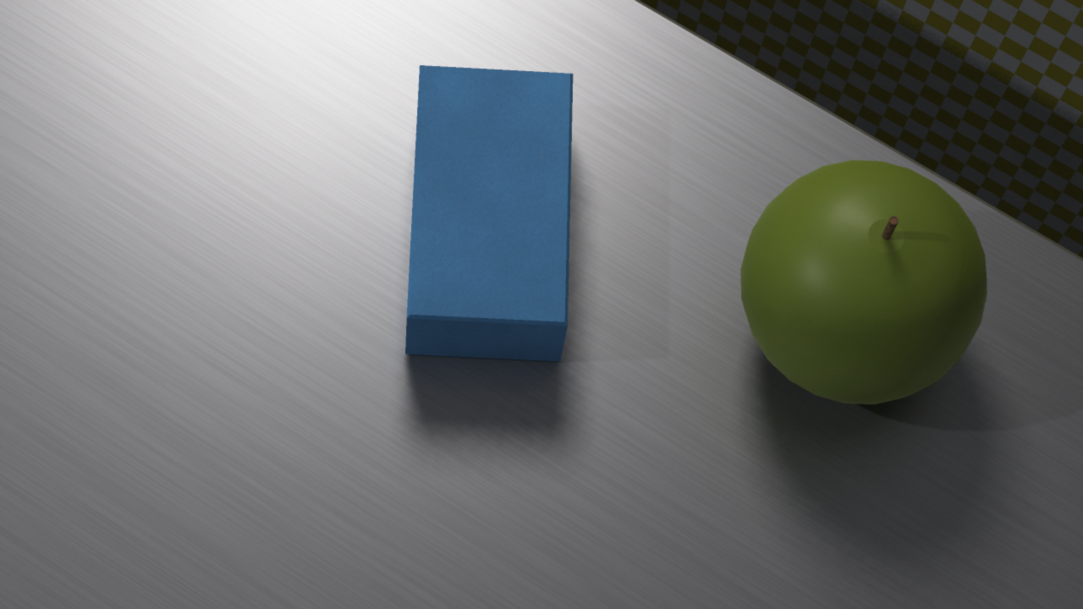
**Estimate the distance between the camera and the block at column 491, row 214. In millimeters, please. No need to be exact. Number only.**
661

**Give an estimate of the distance between the surface at column 948, row 363 and the block at column 491, row 214. In millimeters, please. No need to be exact. Number only.**
135

**What distance is there between the surface at column 275, row 153 and the surface at column 441, row 191 in millimeters? No need to be exact. Number only.**
63

**what depth is the surface at column 948, row 363 at
In millimeters, please. No need to be exact. Number only.**
643

